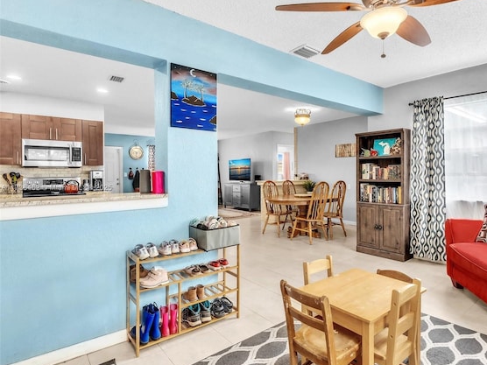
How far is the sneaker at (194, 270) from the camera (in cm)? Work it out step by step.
Edges: (184, 270), (201, 270)
True size parallel to the image plane ~ 13.9 cm
Size in pixels = 201 - 184 = 17 px
Focal length ~ 290 px
Depth = focal length * true size / size in pixels = 290 * 13.9 / 17 = 237.1 cm
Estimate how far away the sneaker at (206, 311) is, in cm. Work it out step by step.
Edges: (205, 300), (206, 322)
True size parallel to the image plane ~ 17.8 cm
Size in pixels = sqrt((206 - 205)**2 + (322 - 300)**2) = 22 px
Depth = focal length * true size / size in pixels = 290 * 17.8 / 22 = 234.6 cm
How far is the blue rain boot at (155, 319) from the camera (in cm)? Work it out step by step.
Edges: (155, 303), (155, 340)
True size parallel to the image plane ~ 26.7 cm
Size in pixels = 340 - 303 = 37 px
Depth = focal length * true size / size in pixels = 290 * 26.7 / 37 = 209.3 cm
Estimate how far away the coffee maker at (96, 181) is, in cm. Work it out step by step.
Edges: (96, 170), (97, 191)
True size parallel to the image plane ~ 40.7 cm
Size in pixels = sqrt((97 - 96)**2 + (191 - 170)**2) = 21 px
Depth = focal length * true size / size in pixels = 290 * 40.7 / 21 = 562.0 cm
